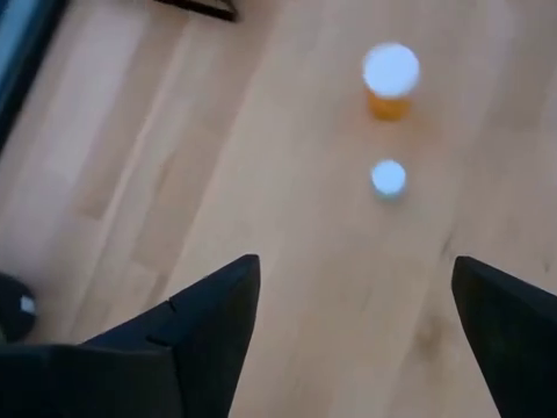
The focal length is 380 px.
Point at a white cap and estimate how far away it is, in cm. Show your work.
Pixel: (390, 63)
Edge pixels: (363, 70), (419, 70)
Apparent span = 419 - 363 = 56 px
Actual span ≈ 4.5 cm
Depth = focal length × actual span / apparent span = 380 × 4.5 / 56 = 30.5 cm
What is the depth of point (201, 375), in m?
0.07
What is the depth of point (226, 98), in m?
0.39
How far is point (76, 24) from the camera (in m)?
0.42
